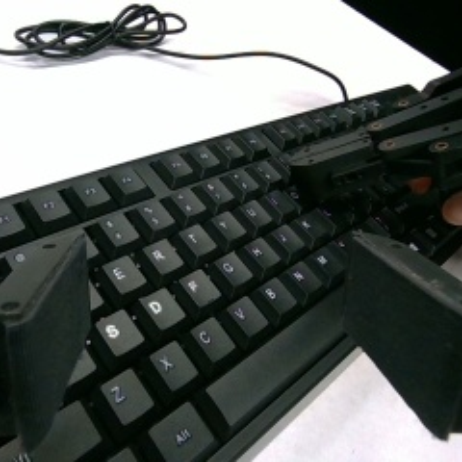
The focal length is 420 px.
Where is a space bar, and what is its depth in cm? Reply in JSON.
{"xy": [249, 387], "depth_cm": 14.5}
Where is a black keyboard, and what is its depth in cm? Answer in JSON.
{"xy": [216, 253], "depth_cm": 17.8}
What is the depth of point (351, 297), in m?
0.098
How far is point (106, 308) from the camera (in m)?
0.148
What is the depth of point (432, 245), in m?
0.229
